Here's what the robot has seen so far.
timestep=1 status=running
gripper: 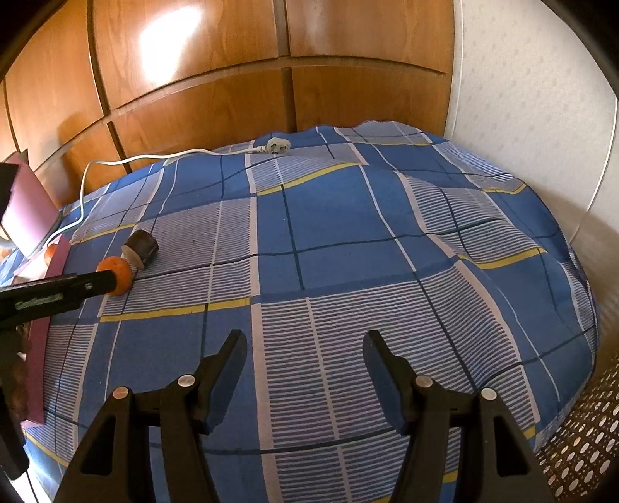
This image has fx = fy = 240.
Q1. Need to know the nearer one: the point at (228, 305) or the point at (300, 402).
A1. The point at (300, 402), I think.

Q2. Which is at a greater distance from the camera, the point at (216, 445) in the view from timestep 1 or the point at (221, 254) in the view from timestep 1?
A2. I think the point at (221, 254) in the view from timestep 1.

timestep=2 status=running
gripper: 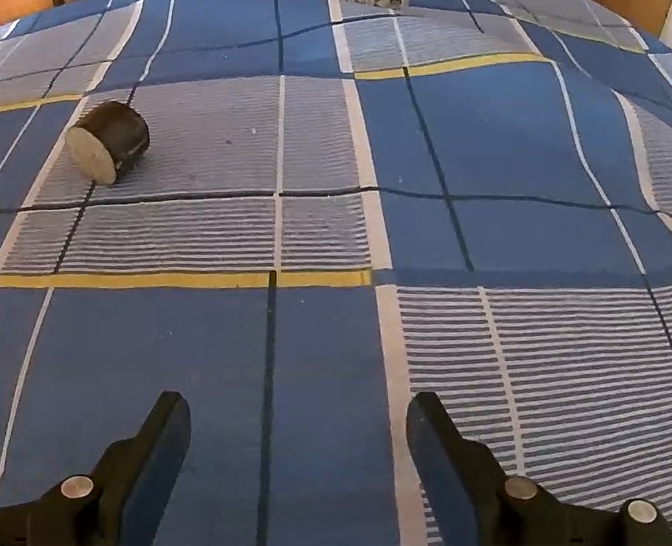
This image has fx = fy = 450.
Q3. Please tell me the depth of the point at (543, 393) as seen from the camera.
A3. Looks like 5.4 inches.

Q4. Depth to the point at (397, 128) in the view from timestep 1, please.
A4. It's roughly 15.9 inches from the lens.

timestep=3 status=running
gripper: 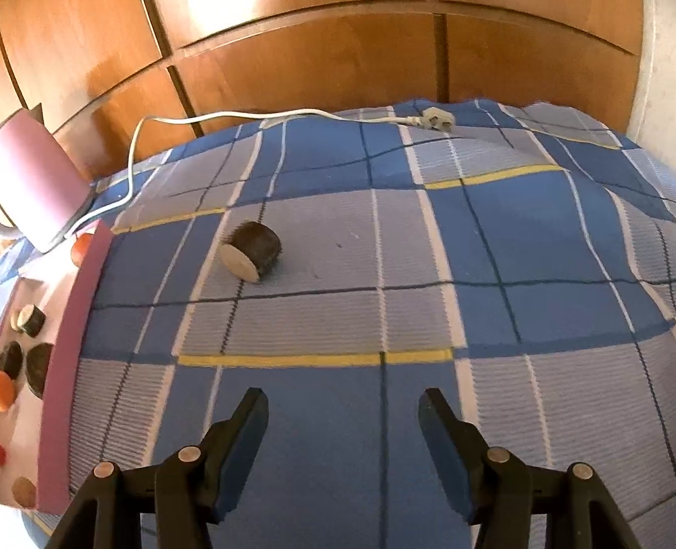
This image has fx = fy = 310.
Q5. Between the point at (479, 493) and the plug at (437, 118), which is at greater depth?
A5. The farther one is the plug at (437, 118).

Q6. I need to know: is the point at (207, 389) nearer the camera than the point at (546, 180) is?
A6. yes

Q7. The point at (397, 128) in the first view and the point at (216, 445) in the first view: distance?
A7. Roughly 21.8 inches.

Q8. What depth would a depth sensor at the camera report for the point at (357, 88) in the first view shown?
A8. 14.6 inches, roughly.

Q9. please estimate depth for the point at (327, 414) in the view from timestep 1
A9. 4.6 inches.

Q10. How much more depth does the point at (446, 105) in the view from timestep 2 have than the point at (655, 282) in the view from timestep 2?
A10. By about 2.7 inches.

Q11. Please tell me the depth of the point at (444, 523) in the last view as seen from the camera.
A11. It's roughly 3.6 inches from the lens.

